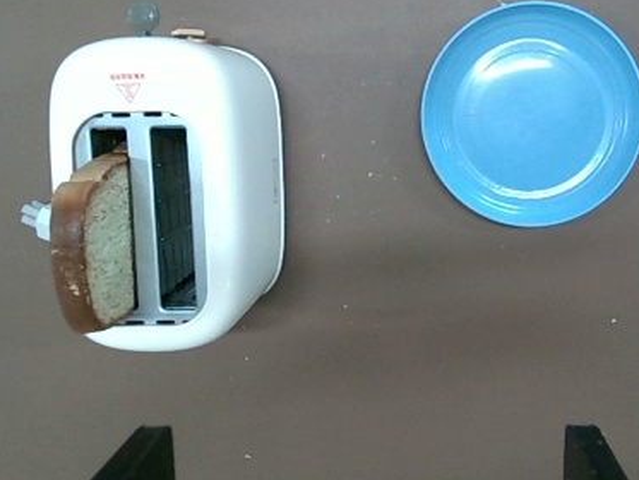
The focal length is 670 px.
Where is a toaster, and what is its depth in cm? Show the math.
Location: (189, 103)
Edges: (162, 37), (172, 349)
Apparent span = sqrt((172 - 162)**2 + (349 - 37)**2) = 312 px
Physical span ~ 21.8 cm
Depth = focal length * physical span / apparent span = 670 * 21.8 / 312 = 46.8 cm
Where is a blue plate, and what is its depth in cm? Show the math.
Location: (535, 103)
Edges: (533, 2), (533, 225)
Apparent span = 225 - 2 = 223 px
Physical span ~ 19.7 cm
Depth = focal length * physical span / apparent span = 670 * 19.7 / 223 = 59.2 cm
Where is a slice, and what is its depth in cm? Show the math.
Location: (89, 211)
Edges: (88, 163), (96, 329)
Apparent span = sqrt((96 - 88)**2 + (329 - 163)**2) = 166 px
Physical span ~ 10.4 cm
Depth = focal length * physical span / apparent span = 670 * 10.4 / 166 = 42.0 cm
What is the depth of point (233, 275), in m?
0.47
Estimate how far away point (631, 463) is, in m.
0.65
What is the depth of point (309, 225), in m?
0.62
